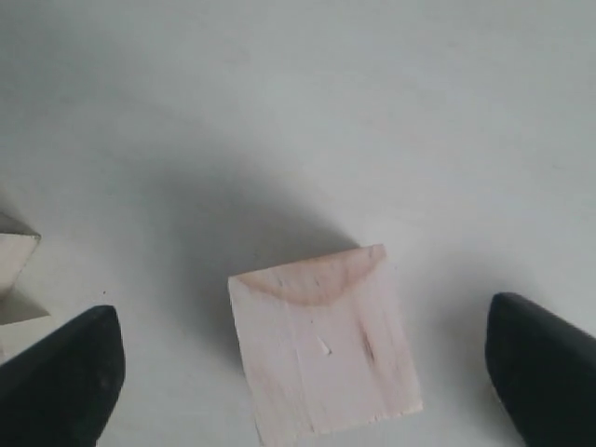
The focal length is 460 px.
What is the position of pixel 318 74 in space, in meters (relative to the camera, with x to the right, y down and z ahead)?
(0.012, -0.068, 0.239)

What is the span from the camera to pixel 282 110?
0.237 metres

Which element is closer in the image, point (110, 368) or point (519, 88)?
point (110, 368)

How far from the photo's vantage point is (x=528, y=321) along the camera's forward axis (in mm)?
100

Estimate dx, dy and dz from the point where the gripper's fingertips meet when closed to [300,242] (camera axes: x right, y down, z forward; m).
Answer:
(0.000, -0.015, 0.110)

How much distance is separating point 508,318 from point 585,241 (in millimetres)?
151

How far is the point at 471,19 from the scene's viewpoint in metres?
0.242

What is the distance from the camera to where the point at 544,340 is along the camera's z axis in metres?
0.095

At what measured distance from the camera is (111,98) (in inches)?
9.45

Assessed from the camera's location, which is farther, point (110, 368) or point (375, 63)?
point (375, 63)

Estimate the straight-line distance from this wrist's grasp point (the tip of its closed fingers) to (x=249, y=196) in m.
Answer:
0.122

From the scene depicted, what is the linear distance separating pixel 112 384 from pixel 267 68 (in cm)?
17.4

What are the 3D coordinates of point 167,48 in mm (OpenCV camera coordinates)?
(-68, -82, 242)

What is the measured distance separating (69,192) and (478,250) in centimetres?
20.7

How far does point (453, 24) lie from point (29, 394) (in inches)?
9.51

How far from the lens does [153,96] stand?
240mm

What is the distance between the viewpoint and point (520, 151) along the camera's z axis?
23.3 cm

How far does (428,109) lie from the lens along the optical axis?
0.236 metres

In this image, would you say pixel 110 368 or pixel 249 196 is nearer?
pixel 110 368

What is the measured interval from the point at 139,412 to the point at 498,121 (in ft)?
0.751

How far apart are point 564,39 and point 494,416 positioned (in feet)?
0.630

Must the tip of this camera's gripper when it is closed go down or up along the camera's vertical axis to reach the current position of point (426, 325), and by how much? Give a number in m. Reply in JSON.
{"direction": "down", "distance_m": 0.025}

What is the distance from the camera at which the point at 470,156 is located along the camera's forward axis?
23.3 centimetres

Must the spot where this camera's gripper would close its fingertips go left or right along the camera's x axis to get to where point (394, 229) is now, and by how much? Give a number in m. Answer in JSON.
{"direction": "right", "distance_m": 0.047}

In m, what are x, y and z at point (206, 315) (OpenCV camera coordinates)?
(-0.045, 0.055, 0.227)
